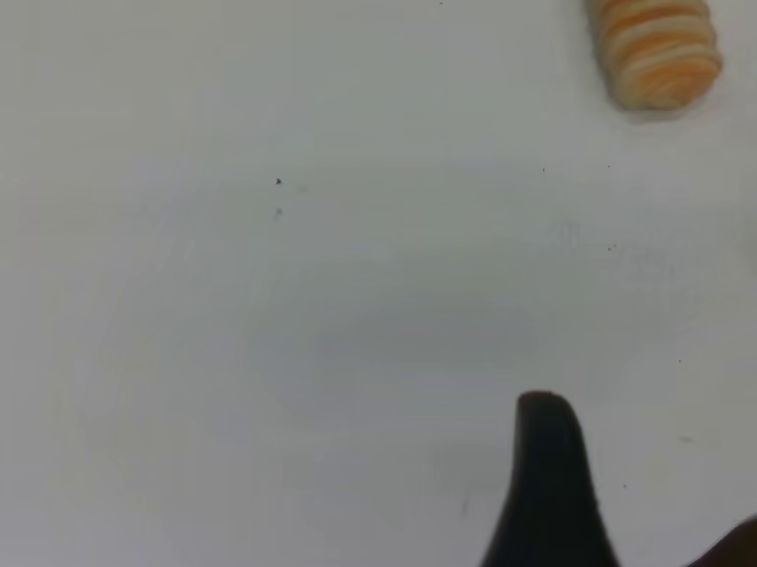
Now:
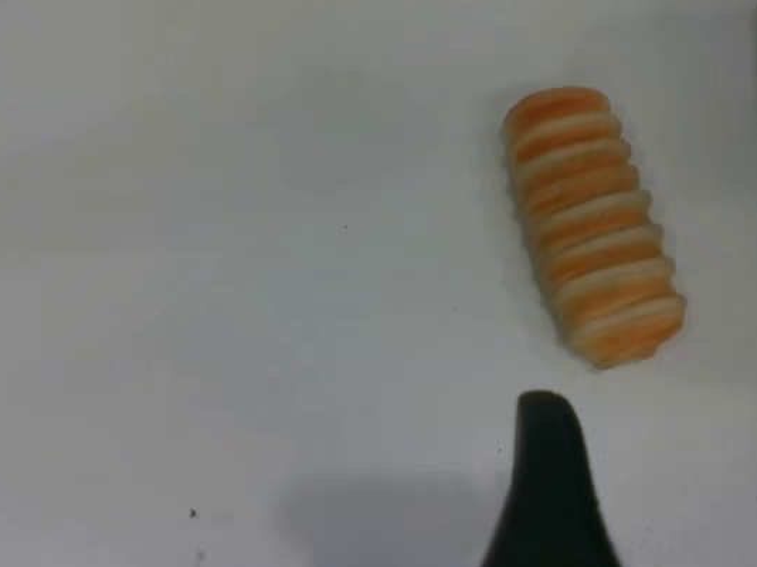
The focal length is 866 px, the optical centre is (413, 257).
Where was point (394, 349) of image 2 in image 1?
[464, 93]
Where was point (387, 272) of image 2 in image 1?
[467, 39]
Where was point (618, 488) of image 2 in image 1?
[645, 213]
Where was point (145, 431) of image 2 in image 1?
[247, 126]
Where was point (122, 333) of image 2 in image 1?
[241, 57]
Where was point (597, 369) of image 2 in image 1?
[638, 119]
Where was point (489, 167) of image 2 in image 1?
out of view
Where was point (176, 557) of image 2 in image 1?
[256, 217]
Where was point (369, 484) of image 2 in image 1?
[426, 185]
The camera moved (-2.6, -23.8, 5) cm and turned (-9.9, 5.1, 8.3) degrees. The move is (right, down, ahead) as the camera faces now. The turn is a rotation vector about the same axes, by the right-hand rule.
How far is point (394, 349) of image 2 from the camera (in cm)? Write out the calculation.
Same point in image 1: (464, 93)
Lens distortion: small
With the camera's turn undone = (464, 93) rotated by (9.9, -5.1, -8.3) degrees = (351, -69)
Parallax in y = -69 - 349 = -418 px
Pixels from centre = -69 - 257 = -326 px
Depth = (focal length * move down - pixels from centre * move ahead) / parallax = (866 * (-23.8) - (-326) * 5) / (-418) = (-20610.8 - (-1630)) / (-418) = -18980.8 / (-418) = 45.4 cm
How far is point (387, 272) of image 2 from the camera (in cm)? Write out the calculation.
Same point in image 1: (467, 39)
Lens distortion: small
With the camera's turn undone = (467, 39) rotated by (9.9, -5.1, -8.3) degrees = (346, -129)
Parallax in y = -129 - 272 = -401 px
Pixels from centre = -129 - 257 = -386 px
Depth = (focal length * move down - pixels from centre * move ahead) / parallax = (866 * (-23.8) - (-386) * 5) / (-401) = (-20610.8 - (-1930)) / (-401) = -18680.8 / (-401) = 46.6 cm
